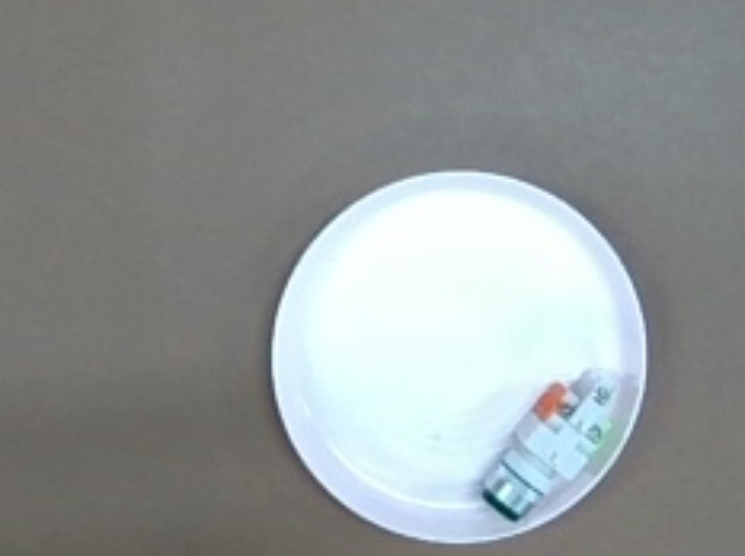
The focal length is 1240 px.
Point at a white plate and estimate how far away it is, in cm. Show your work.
Position in the image: (462, 292)
Edges: (273, 357), (644, 357)
Apparent size = 644 - 273 = 371 px
Actual size ≈ 18.4 cm
Depth = focal length × actual size / apparent size = 1240 × 18.4 / 371 = 61.5 cm
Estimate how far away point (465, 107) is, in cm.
61.6
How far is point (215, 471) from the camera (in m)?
0.636
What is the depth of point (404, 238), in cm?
62.0
